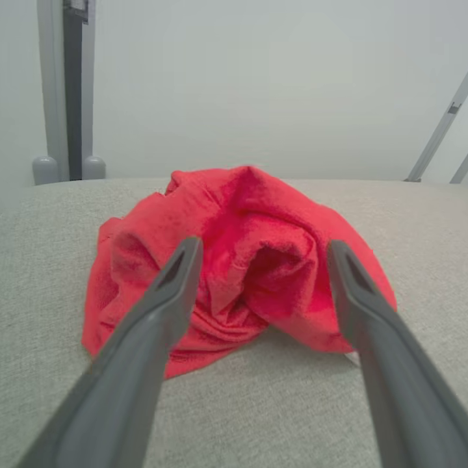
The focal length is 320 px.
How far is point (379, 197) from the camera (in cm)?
47.4
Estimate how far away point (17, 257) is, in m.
0.23
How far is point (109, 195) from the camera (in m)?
0.32
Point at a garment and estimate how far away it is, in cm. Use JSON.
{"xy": [264, 229], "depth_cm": 16.6}
